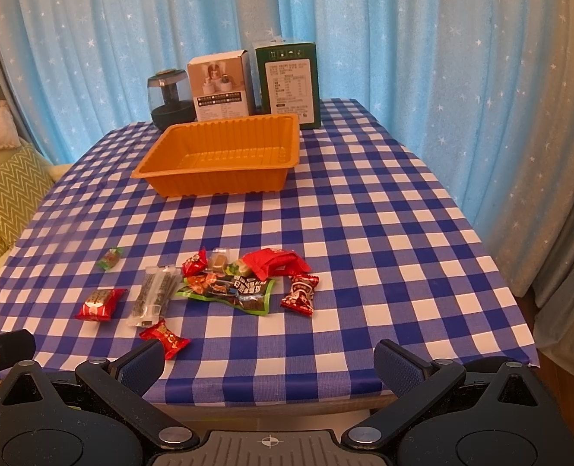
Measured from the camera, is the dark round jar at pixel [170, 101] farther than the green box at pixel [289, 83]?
yes
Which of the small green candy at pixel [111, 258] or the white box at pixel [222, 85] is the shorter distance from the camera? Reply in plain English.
Depth-wise, of the small green candy at pixel [111, 258] and the white box at pixel [222, 85], the nearer is the small green candy.
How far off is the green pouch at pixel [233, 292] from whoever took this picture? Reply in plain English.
In this image, the depth of the green pouch at pixel [233, 292] is roughly 0.348 m.
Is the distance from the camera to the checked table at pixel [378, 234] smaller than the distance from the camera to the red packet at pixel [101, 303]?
no
